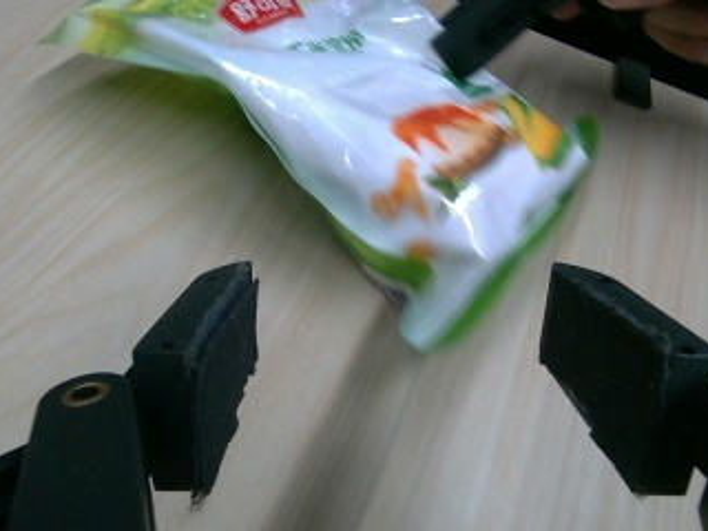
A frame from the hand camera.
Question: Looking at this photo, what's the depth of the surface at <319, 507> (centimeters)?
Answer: 13.4cm

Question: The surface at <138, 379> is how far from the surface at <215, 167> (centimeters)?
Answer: 14.2cm

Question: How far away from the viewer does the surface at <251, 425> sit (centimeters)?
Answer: 14.4cm

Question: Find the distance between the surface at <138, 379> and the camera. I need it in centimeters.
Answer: 6.9cm

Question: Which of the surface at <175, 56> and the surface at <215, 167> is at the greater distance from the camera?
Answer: the surface at <215, 167>

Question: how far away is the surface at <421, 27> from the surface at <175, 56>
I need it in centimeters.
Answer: 10.3cm

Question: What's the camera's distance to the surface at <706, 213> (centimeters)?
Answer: 22.9cm

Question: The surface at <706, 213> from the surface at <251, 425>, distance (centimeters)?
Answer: 23.1cm

